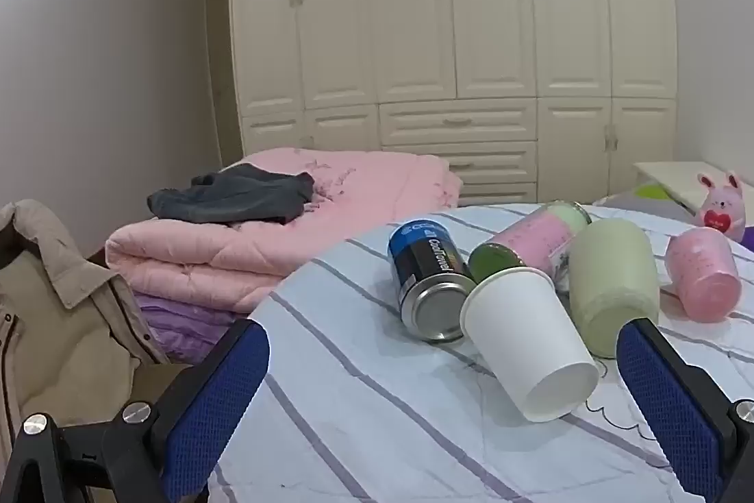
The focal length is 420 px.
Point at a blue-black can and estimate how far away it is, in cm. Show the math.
Pixel: (435, 282)
Edge pixels: (398, 286), (467, 274)
Size in pixels = √((467 − 398)² + (286 − 274)²) = 70 px
Real size ≈ 5.4 cm
Distance from the camera = focal length × real size / size in pixels = 420 × 5.4 / 70 = 32.4 cm
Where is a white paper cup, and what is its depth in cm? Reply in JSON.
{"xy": [516, 319], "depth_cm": 24.8}
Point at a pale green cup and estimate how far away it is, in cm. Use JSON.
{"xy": [611, 270], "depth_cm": 28.6}
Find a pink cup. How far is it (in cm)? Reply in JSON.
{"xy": [702, 270], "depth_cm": 29.3}
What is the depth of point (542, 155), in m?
2.093
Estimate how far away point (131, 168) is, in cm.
244.3
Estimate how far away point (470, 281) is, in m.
0.310
